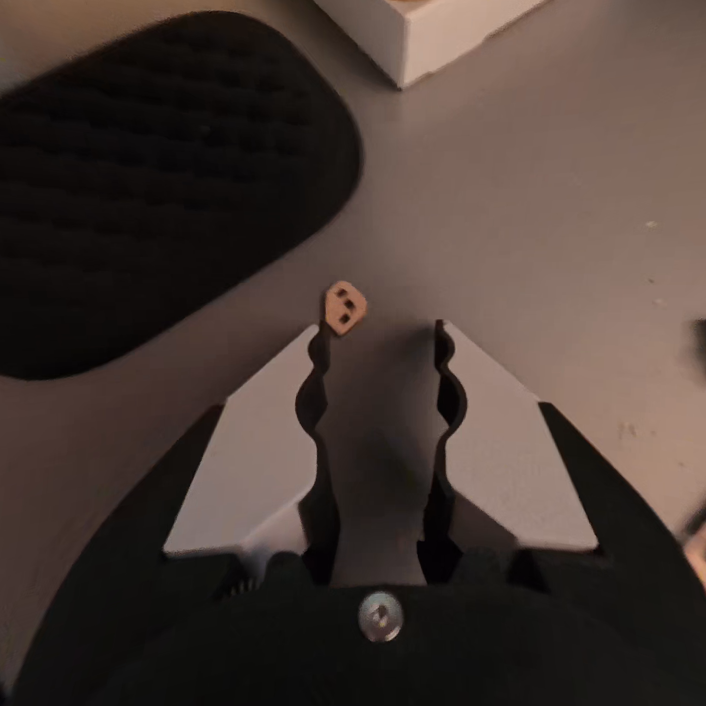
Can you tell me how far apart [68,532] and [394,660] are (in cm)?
14.7

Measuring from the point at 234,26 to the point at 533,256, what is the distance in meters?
0.174

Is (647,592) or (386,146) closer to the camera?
(647,592)

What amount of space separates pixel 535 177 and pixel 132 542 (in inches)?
7.93

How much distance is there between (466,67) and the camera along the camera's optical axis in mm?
191

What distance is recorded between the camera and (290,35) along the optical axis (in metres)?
0.202

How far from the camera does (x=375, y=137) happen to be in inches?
7.19

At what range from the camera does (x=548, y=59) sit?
0.623ft

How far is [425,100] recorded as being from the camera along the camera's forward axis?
0.187 meters

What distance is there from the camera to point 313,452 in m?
0.081

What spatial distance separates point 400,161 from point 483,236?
0.055 meters

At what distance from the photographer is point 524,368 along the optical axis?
5.87 inches

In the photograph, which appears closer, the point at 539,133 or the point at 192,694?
the point at 192,694

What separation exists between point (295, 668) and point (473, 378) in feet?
0.242

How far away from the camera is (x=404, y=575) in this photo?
132 mm

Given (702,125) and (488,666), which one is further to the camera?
(702,125)

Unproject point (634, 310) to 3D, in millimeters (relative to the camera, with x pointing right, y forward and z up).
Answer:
(125, 152, 19)

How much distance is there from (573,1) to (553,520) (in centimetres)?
27.9

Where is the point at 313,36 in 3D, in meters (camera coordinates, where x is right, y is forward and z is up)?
(-0.019, 0.201, 0.167)

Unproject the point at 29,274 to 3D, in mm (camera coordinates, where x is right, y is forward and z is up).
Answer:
(-118, 151, 29)

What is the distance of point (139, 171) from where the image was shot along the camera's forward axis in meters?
0.162
